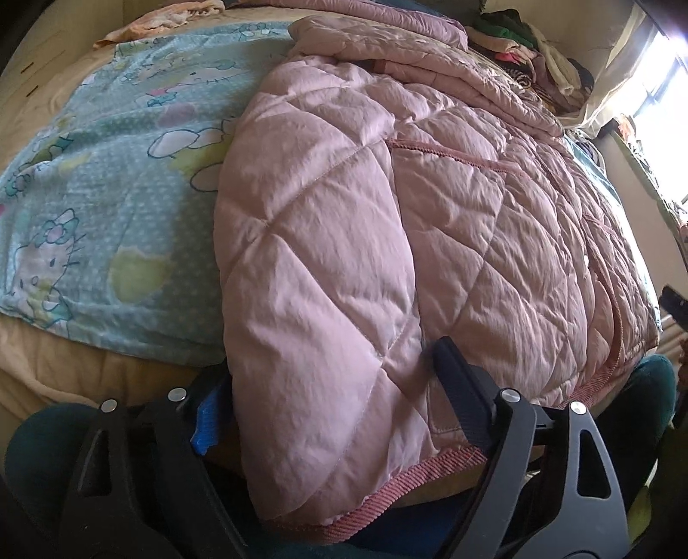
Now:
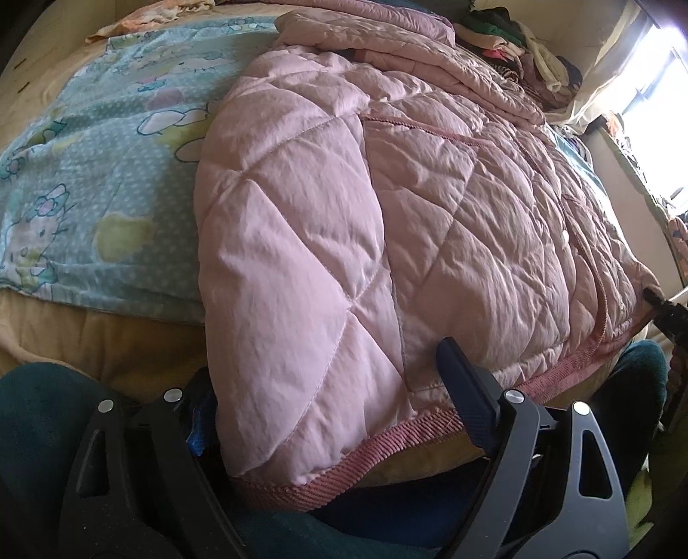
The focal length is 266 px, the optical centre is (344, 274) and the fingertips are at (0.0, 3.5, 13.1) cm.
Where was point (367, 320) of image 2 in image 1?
[396, 372]
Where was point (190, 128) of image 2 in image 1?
[205, 152]
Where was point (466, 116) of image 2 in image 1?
[490, 134]
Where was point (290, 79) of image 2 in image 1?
[311, 98]
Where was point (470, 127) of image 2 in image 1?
[495, 148]
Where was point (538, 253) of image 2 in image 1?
[562, 286]
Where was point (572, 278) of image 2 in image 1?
[591, 307]
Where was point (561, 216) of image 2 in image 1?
[582, 241]
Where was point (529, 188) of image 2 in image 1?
[554, 215]
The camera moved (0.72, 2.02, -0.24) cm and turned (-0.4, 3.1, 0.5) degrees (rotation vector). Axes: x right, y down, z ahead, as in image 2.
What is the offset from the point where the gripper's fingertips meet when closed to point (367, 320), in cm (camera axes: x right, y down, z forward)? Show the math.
In image 1: (396, 372)
Lens distortion: too large to triangulate
Depth ≈ 9.9 cm
Right of the camera = (x − centre x) × depth ÷ focal length = (367 − 344) × 9.9 ÷ 266 = 0.9 cm
Down from the camera = (y − centre y) × depth ÷ focal length = (320 − 274) × 9.9 ÷ 266 = 1.7 cm
Offset = (right, down, depth) − fingertips = (0.9, 1.7, 9.9) − (0.0, 3.5, 13.1) = (0.9, -1.8, -3.2) cm
Between the fingers? no
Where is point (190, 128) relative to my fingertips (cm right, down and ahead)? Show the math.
In image 1: (205, 152)
Lens distortion: too large to triangulate
Depth ≈ 13.7 cm
Right of the camera ≈ -10.4 cm
Down from the camera ≈ -9.8 cm
Offset = (right, down, depth) − fingertips = (-10.4, -9.8, 13.7) − (0.0, 3.5, 13.1) = (-10.4, -13.3, 0.6) cm
Between the fingers? no
